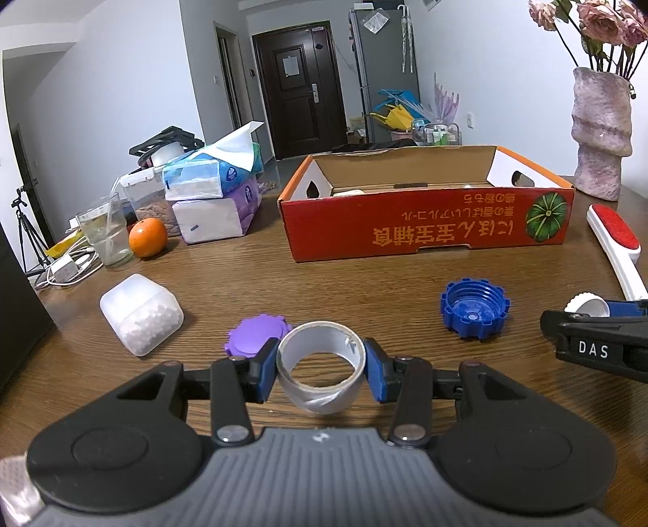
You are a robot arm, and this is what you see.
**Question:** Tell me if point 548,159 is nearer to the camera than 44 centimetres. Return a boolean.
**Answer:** False

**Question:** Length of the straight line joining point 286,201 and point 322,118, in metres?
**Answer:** Roughly 4.467 metres in a straight line.

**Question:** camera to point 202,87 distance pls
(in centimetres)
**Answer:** Point 202,87 sits about 228.3 centimetres away.

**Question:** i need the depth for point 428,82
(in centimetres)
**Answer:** 210.2 centimetres, roughly.

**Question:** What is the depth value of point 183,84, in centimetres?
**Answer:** Its depth is about 206.9 centimetres.

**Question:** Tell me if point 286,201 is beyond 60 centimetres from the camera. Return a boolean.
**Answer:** False

